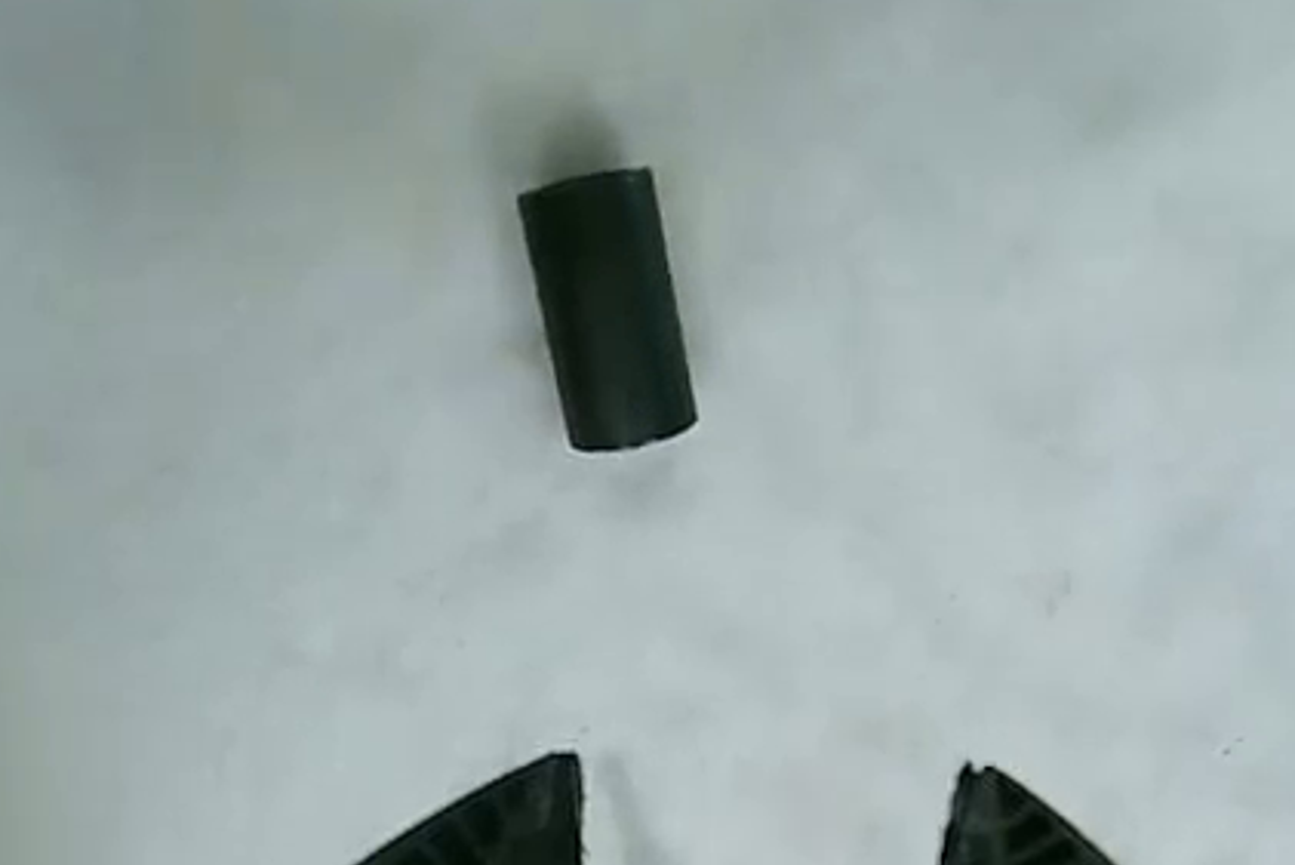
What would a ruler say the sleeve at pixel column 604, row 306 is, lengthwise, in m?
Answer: 0.033
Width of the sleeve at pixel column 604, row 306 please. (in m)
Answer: 0.016
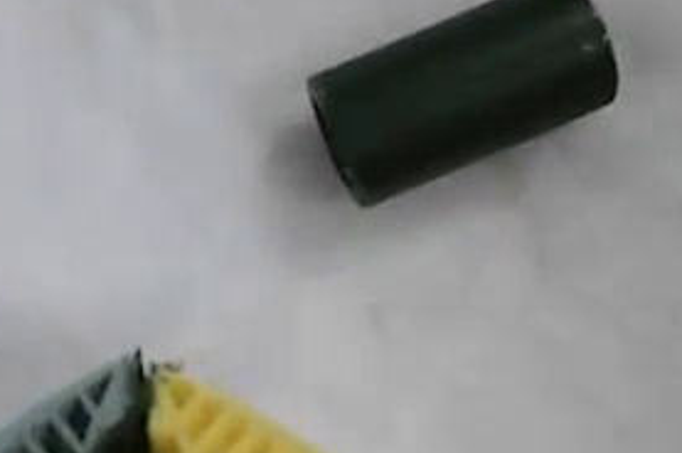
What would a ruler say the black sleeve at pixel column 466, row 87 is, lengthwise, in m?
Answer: 0.036
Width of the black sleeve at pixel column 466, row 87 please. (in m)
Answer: 0.017
